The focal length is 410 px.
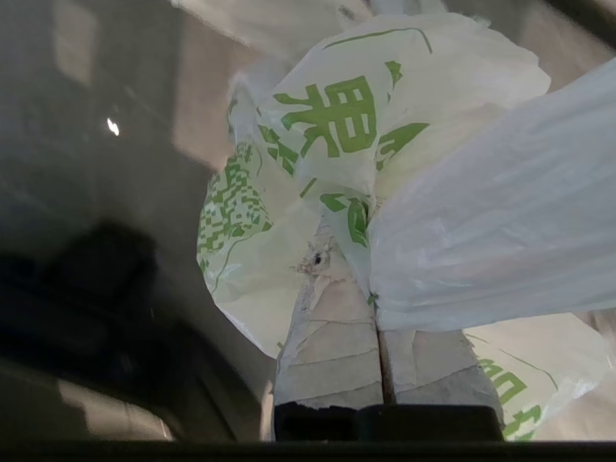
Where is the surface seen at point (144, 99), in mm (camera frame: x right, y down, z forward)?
(-172, -138, 445)

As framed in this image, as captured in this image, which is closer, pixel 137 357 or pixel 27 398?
pixel 27 398

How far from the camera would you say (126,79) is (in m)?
0.44

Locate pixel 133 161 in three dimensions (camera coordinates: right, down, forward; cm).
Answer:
(-19.2, -7.7, 46.6)

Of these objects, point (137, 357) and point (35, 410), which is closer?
point (35, 410)

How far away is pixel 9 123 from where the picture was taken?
1.495 feet

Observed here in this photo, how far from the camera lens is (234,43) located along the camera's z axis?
0.43m

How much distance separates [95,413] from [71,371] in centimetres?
3.4

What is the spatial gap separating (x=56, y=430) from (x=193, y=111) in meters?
0.31

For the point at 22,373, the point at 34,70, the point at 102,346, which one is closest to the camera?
the point at 22,373

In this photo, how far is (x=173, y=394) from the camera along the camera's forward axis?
12.67 inches

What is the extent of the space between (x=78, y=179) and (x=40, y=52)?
0.13 m

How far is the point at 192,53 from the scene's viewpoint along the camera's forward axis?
429 millimetres

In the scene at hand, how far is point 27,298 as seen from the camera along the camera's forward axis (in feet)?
1.08

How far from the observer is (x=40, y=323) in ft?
1.04

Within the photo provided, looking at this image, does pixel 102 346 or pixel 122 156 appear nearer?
pixel 102 346

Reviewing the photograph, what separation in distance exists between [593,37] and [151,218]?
0.52 m

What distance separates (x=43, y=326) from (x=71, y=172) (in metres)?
0.22

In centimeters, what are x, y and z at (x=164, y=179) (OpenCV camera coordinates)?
(-16.0, -5.8, 47.2)

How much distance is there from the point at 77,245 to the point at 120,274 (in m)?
0.07

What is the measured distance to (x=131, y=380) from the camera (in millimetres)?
310

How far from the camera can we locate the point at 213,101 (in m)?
0.44

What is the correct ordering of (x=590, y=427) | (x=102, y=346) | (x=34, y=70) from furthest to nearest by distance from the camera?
(x=590, y=427), (x=34, y=70), (x=102, y=346)
